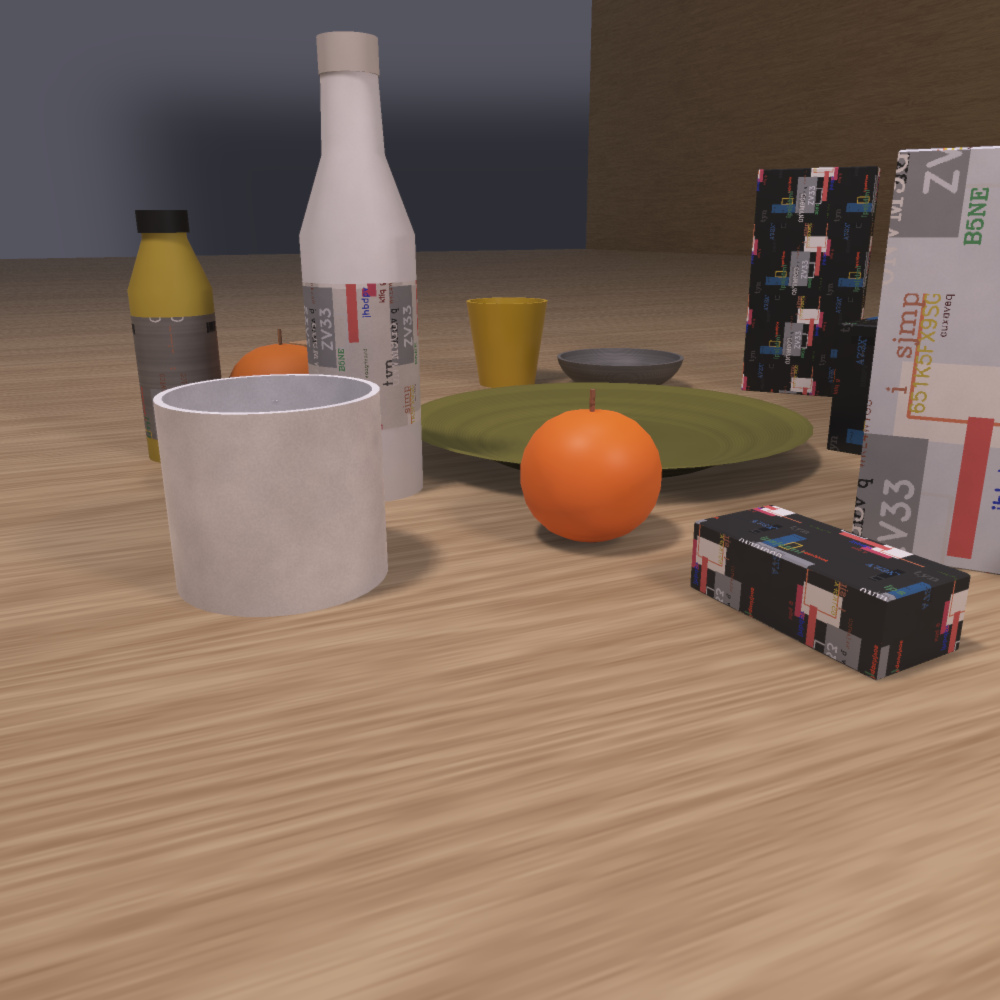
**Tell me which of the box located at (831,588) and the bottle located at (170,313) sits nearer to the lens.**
box

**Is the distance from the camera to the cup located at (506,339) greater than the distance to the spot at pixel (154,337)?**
Yes

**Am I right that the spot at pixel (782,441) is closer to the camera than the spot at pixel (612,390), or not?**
Yes

